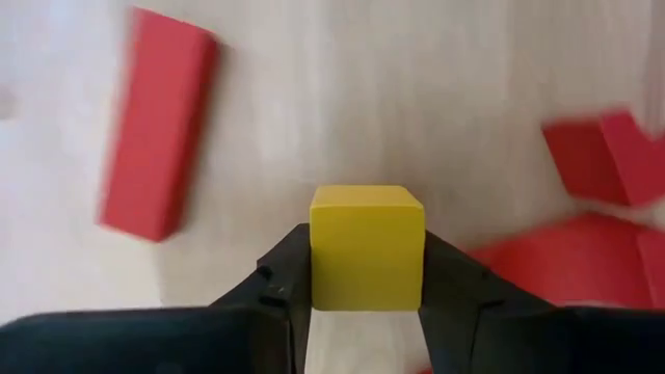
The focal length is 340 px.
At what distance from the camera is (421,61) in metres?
0.121

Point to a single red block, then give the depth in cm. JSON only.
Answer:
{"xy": [157, 125], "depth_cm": 11.2}

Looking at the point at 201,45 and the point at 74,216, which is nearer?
the point at 201,45

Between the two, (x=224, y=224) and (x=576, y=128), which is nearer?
(x=576, y=128)

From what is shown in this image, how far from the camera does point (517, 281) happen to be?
0.394 ft

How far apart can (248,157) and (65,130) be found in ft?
0.239

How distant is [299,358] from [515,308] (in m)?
0.045

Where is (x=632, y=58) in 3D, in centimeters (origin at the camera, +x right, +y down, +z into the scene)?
(10.5, -4.7, 11.8)

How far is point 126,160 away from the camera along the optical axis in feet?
0.374

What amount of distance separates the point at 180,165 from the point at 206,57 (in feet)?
0.127

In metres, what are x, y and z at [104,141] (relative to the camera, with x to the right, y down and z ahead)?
(-0.090, -0.019, 0.130)

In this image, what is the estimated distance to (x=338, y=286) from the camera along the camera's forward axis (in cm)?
8.9

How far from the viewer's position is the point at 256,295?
6.5 centimetres

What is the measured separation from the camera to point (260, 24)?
4.79 inches

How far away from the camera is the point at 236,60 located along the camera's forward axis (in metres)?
0.124

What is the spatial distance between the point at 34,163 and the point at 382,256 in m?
0.142

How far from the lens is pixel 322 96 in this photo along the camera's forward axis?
124mm
